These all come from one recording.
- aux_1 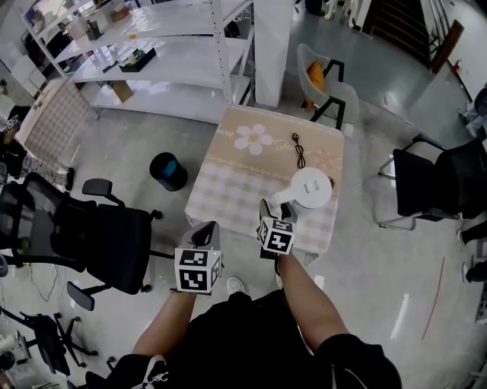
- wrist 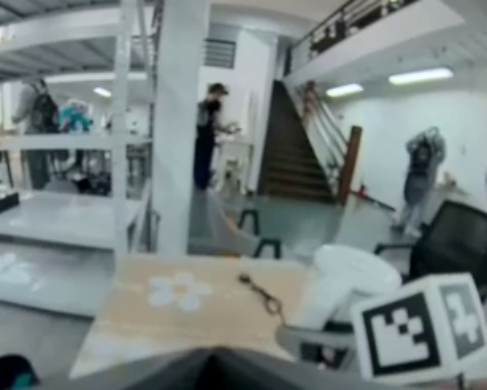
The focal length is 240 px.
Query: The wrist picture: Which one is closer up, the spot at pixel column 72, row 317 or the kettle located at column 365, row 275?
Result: The kettle located at column 365, row 275.
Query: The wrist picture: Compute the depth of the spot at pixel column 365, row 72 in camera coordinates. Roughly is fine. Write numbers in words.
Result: Four hundred twenty centimetres.
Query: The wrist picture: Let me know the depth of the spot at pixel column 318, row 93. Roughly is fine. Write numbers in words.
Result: Five hundred thirty-two centimetres.
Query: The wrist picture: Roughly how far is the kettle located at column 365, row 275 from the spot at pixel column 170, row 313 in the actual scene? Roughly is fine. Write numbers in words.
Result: Forty-three centimetres.
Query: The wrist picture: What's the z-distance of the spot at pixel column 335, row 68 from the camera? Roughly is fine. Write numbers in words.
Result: Four hundred twenty-three centimetres.
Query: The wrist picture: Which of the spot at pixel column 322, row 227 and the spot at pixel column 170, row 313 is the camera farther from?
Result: The spot at pixel column 322, row 227.
